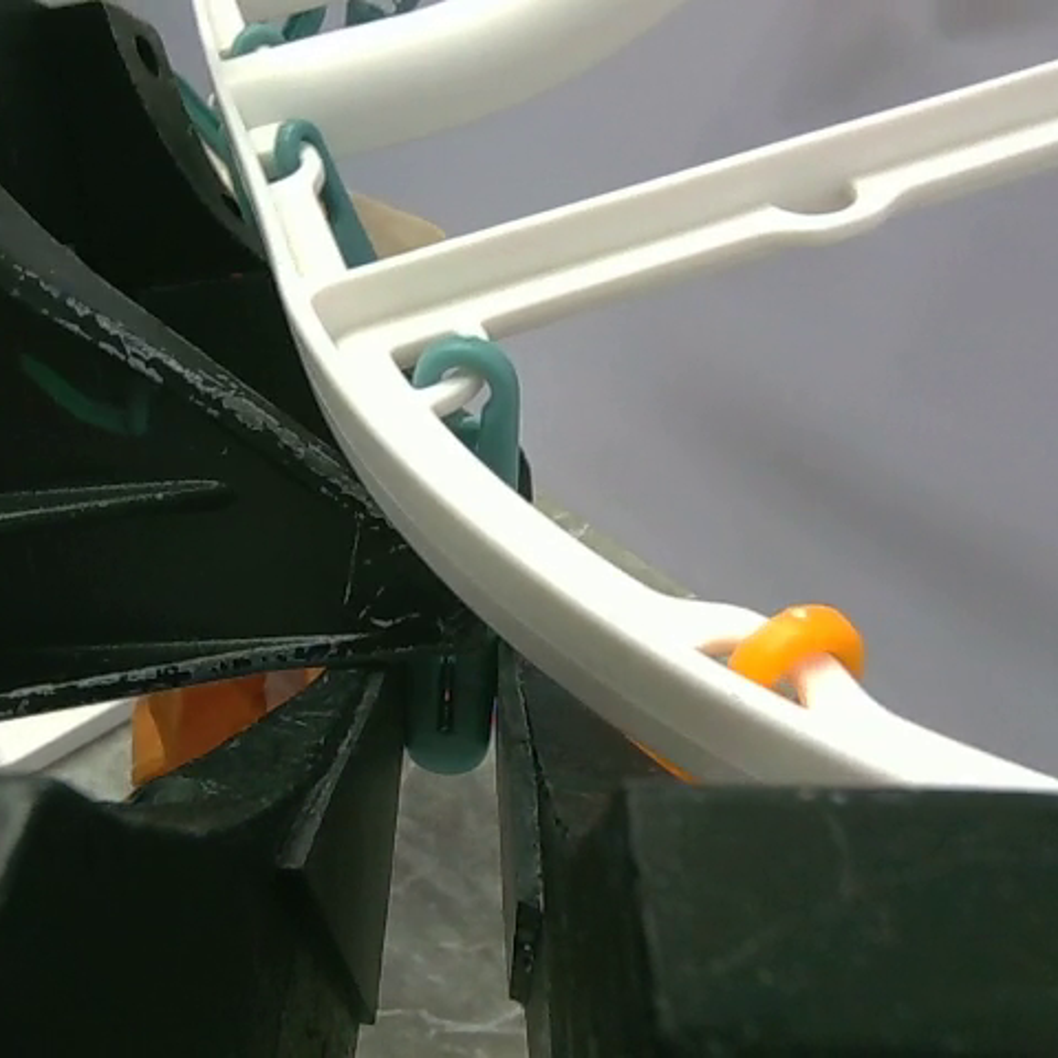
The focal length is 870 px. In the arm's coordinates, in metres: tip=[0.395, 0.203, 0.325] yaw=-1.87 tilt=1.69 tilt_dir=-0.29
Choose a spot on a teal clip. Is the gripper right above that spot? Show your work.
Teal clip: pixel (455, 693)
Spot straight below the gripper: (448, 631)
Offset right in the picture: about 0.000 m
Offset up in the picture: about -0.034 m
Picture right, in the arm's axes = (cos(yaw), sin(yaw)) = (cos(-1.87), sin(-1.87)) = (-0.295, -0.956)
Picture up, in the arm's axes = (-sin(yaw), cos(yaw)) = (0.956, -0.295)
Move = offset right * picture right + offset up * picture up = 0.000 * (-0.295, -0.956) + (-0.034) * (0.956, -0.295) = (-0.033, 0.010) m
Target = tip + move = (0.395, 0.203) + (-0.033, 0.010) = (0.362, 0.213) m
Distance to move = sqrt((-0.033)^2 + 0.010^2) = 0.034 m
Lined up (within 0.02 m)? 0.034 >= 0.02, so no
